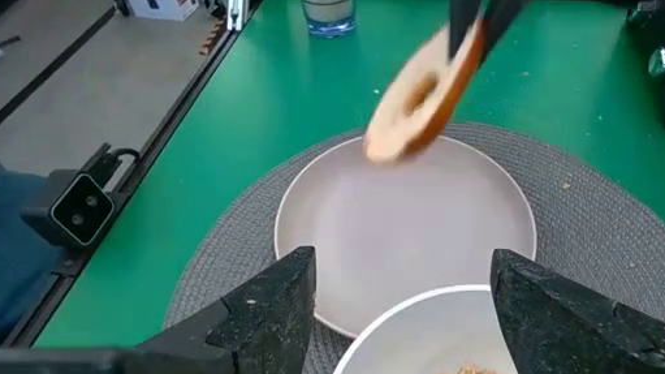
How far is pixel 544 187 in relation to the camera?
0.345m

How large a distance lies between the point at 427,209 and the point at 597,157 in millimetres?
174

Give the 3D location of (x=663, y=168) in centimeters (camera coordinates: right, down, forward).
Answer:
(29.5, -1.6, 34.6)

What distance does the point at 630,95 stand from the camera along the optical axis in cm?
41.5

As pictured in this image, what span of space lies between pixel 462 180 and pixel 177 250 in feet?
0.799

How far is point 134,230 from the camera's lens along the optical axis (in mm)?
370

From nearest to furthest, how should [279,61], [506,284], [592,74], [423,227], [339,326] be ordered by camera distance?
1. [506,284]
2. [339,326]
3. [423,227]
4. [592,74]
5. [279,61]

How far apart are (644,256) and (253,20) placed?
55.6cm

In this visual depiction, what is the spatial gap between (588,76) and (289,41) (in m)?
0.369

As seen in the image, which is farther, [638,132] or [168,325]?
[638,132]

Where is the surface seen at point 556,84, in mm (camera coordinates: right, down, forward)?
(248, -114, 443)

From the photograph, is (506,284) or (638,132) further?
(638,132)

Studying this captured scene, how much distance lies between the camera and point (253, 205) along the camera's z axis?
369 mm

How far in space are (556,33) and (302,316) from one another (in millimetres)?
558

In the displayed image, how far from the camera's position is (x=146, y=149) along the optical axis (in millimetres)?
445

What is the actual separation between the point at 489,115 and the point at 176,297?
1.092ft

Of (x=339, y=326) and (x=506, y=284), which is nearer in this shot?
(x=506, y=284)

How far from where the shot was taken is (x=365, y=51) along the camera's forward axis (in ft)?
1.728

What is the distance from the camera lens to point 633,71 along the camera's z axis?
1.453 ft

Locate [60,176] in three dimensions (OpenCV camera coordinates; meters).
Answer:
(-0.209, -0.008, 0.342)

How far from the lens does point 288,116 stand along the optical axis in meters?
0.454

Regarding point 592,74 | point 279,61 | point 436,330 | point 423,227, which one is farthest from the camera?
point 279,61

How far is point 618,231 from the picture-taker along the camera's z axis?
1.004 ft
